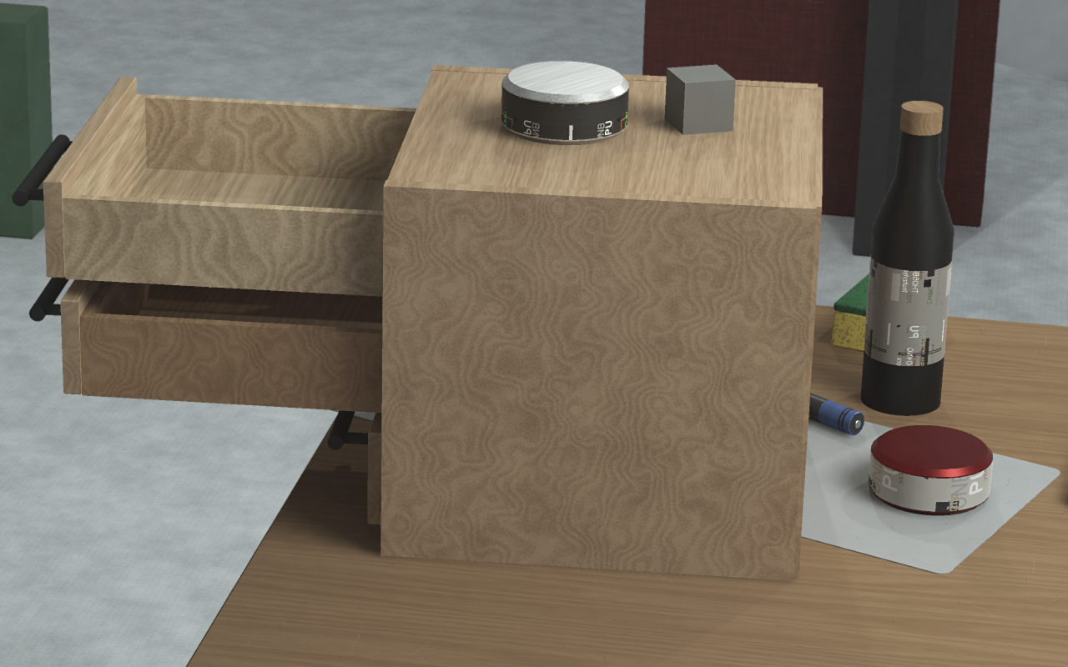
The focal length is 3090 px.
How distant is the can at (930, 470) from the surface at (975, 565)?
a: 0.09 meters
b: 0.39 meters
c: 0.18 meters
a
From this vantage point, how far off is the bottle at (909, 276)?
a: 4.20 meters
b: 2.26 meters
b
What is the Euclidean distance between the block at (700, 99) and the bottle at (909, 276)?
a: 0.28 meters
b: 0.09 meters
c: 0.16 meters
a
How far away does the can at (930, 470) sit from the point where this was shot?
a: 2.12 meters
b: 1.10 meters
a
